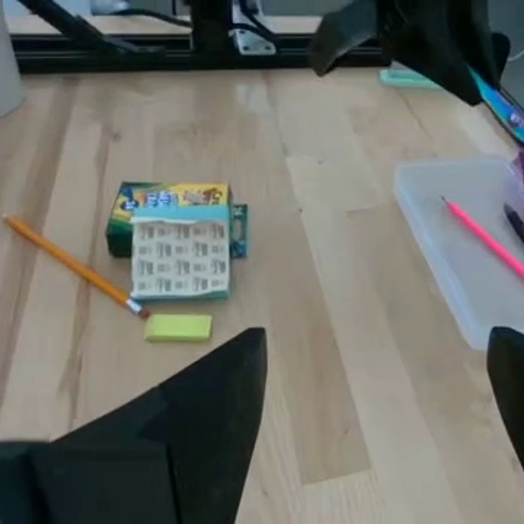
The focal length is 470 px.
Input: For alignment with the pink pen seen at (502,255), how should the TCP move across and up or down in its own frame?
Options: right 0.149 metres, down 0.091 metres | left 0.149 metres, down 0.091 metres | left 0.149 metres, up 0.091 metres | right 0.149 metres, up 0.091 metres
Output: right 0.149 metres, down 0.091 metres
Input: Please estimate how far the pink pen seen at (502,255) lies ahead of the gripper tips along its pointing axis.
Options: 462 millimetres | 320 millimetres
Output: 320 millimetres
